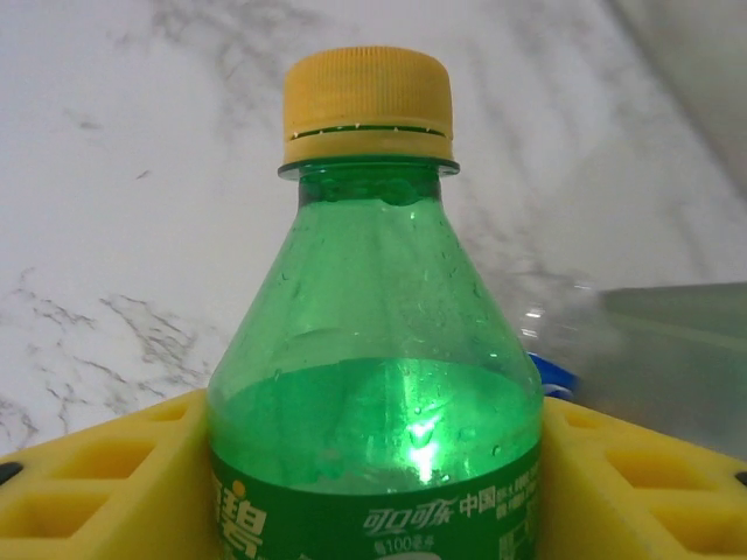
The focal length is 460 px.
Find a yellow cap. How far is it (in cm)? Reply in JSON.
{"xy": [358, 99], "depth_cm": 7.3}
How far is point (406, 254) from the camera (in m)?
0.075
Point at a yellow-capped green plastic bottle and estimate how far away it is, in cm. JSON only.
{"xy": [375, 393], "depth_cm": 6.5}
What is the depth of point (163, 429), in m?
0.075
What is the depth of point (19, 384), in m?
0.160
